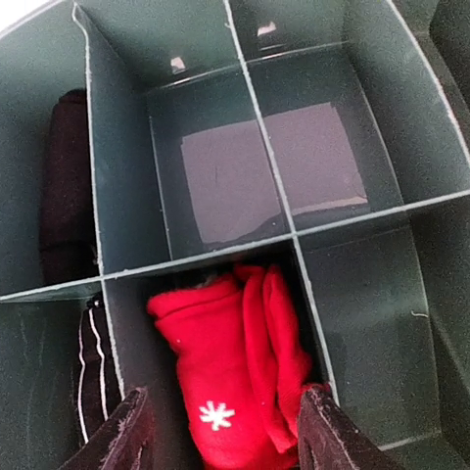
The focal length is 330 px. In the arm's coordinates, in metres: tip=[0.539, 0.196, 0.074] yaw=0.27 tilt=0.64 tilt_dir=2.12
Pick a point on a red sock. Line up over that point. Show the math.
Red sock: at (199, 320)
Going straight down, the gripper lands at: (237, 386)
Gap right in the image ≈ -0.014 m
Gap up in the image ≈ 0.026 m
Image right, in the arm's axes = (cos(yaw), sin(yaw)) = (cos(0.27), sin(0.27)) = (0.964, 0.267)
Image up, in the arm's axes = (-sin(yaw), cos(yaw)) = (-0.267, 0.964)
Move = gap right × image right + gap up × image up = -0.014 × (0.964, 0.267) + 0.026 × (-0.267, 0.964) = (-0.020, 0.021) m
Target = tip + move = (0.539, 0.196) + (-0.020, 0.021) = (0.519, 0.217) m
Length of the move = √((-0.020)² + 0.021²) = 0.029 m
Lined up before moving (within 0.02 m)? 0.029 ≥ 0.02, so no
